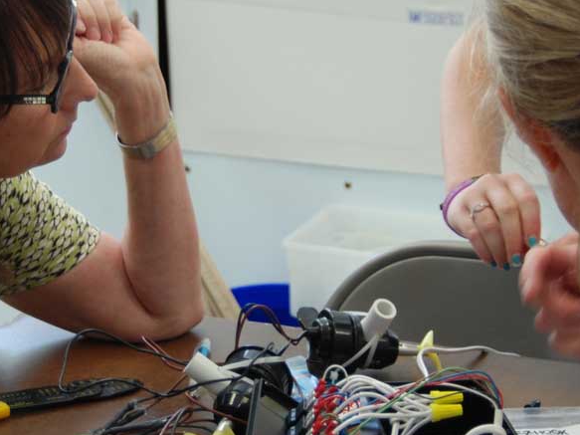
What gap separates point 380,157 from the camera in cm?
296

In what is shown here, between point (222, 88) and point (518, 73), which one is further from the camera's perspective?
point (222, 88)

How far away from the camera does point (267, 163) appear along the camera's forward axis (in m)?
3.10

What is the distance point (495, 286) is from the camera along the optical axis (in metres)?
1.81

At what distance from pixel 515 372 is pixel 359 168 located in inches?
62.1

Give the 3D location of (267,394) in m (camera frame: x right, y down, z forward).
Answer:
(-0.02, 0.18, 1.20)

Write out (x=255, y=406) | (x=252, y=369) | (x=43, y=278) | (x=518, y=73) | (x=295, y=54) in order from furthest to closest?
(x=295, y=54) > (x=43, y=278) > (x=252, y=369) > (x=255, y=406) > (x=518, y=73)

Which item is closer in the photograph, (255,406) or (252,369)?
(255,406)

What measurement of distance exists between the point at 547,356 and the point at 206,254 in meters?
0.92

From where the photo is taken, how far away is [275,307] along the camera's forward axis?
2954 millimetres

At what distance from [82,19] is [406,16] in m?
1.31

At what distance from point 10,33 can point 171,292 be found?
0.48 meters

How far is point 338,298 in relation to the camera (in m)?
1.84

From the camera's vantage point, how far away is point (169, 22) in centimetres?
301

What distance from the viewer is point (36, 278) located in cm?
160

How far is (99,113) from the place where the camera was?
3.09 metres

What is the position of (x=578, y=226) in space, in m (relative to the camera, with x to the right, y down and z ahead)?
(0.23, 0.01, 0.94)

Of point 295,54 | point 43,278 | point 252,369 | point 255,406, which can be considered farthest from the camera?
point 295,54

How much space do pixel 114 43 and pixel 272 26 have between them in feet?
4.29

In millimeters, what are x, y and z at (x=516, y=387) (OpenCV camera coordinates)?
(275, 207, 1420)

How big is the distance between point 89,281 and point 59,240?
0.23 ft

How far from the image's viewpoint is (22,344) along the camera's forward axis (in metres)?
1.55

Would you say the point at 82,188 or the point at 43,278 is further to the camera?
the point at 82,188
